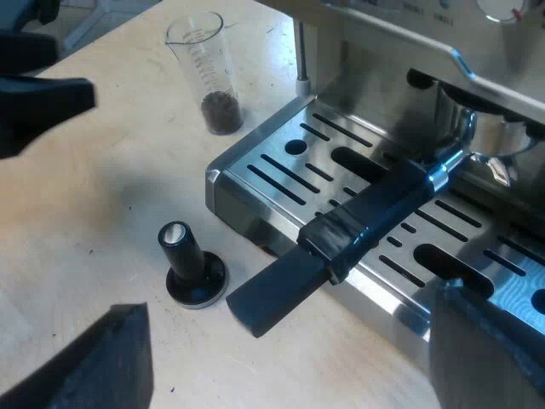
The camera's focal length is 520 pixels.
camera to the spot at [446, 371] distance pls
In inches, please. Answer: 4.1
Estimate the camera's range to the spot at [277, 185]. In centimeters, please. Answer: 41.3
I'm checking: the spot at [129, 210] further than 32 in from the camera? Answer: nope
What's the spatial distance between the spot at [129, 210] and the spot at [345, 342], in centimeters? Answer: 24.4
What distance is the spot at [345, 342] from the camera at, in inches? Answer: 15.1
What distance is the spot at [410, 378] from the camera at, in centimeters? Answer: 36.0
